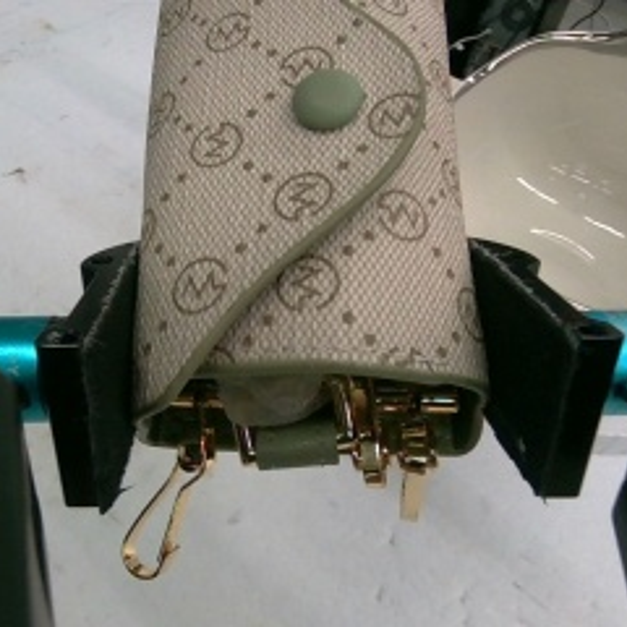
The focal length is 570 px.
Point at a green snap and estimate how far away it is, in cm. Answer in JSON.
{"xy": [330, 95], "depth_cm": 8.7}
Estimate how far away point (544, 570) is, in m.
0.19
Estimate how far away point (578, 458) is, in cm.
7.8
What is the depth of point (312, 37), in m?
0.09
